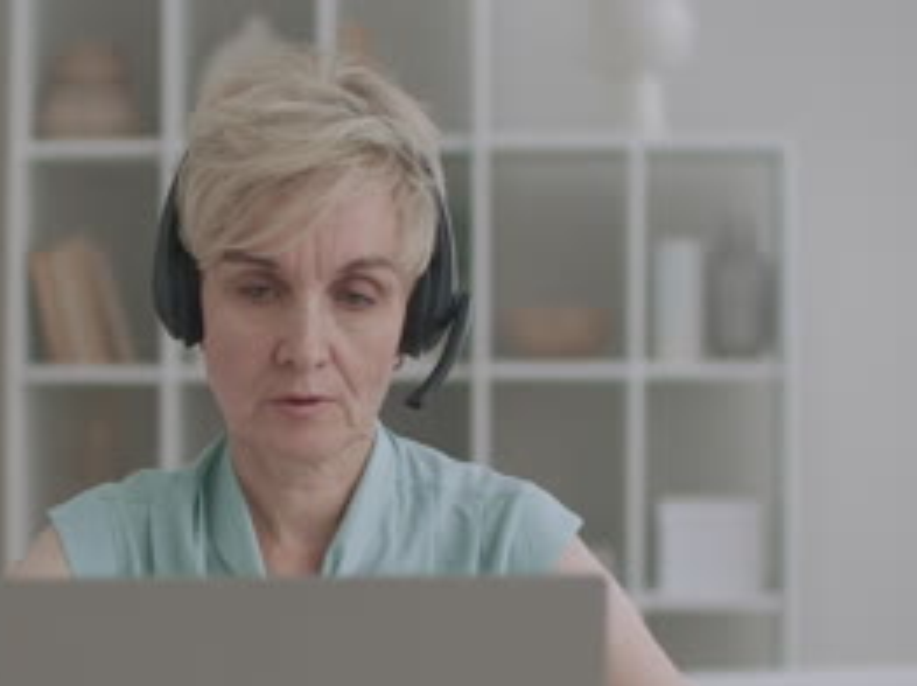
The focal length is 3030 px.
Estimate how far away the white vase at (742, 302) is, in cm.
423.5
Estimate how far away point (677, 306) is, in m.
4.227
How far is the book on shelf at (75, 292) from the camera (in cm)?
429.8
